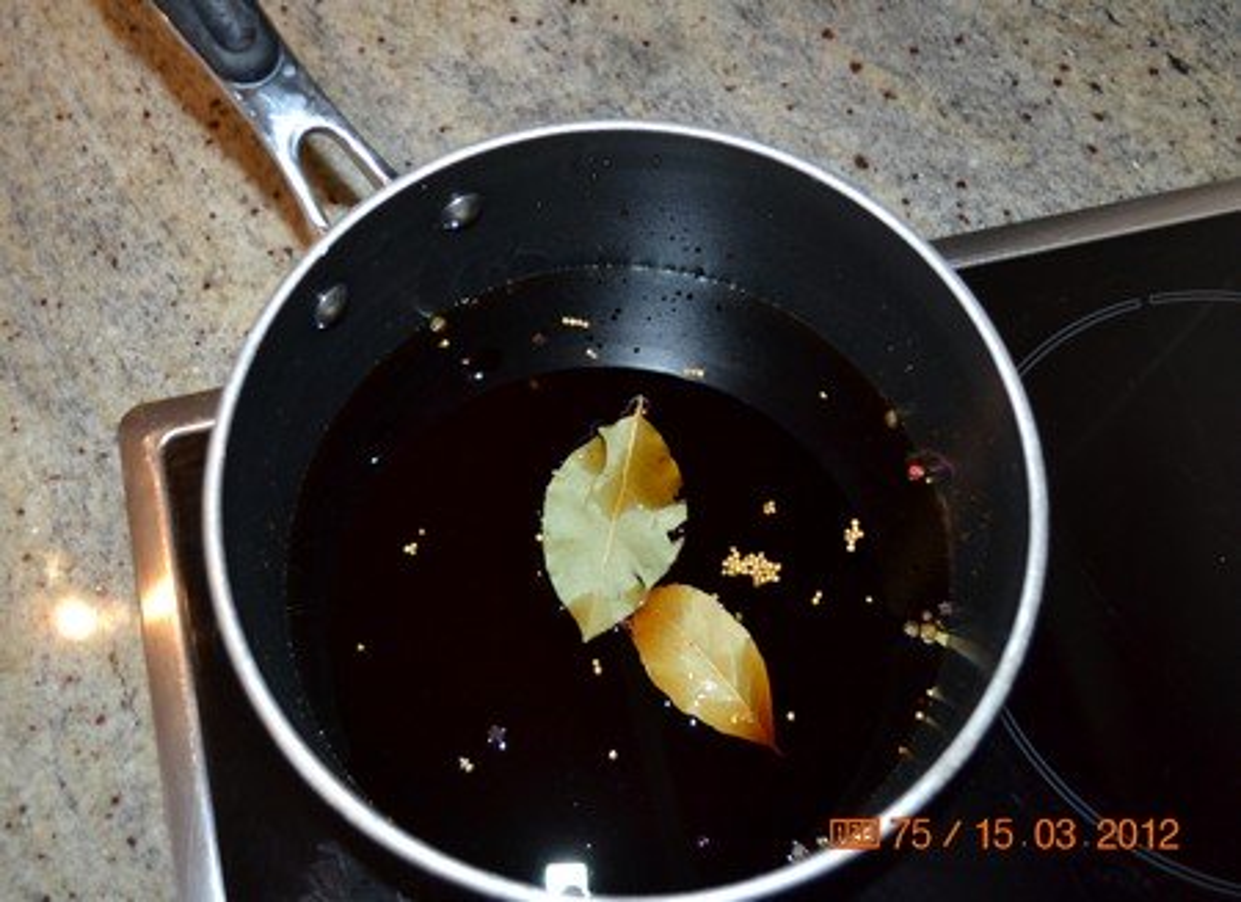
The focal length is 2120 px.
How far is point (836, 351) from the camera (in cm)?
59.8
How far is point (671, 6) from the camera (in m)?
0.68
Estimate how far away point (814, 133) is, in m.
0.66
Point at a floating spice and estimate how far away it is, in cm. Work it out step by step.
Pixel: (613, 522)
Edges: (586, 638), (641, 401)
Apparent size = sqrt((641 - 586)**2 + (638 - 401)**2) = 243 px
Real size ~ 6.6 cm
Depth = focal length * real size / apparent size = 2120 * 6.6 / 243 = 57.6 cm
